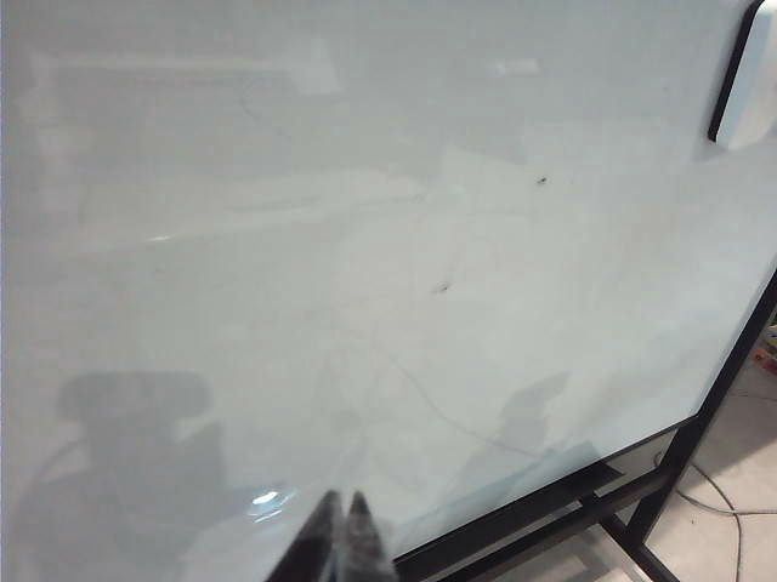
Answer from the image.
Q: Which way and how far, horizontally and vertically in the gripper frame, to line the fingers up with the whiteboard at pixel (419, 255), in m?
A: right: 0.021 and down: 0.087
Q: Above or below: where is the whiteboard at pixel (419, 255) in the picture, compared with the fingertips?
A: above
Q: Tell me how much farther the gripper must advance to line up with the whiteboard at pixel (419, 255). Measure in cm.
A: 29.2
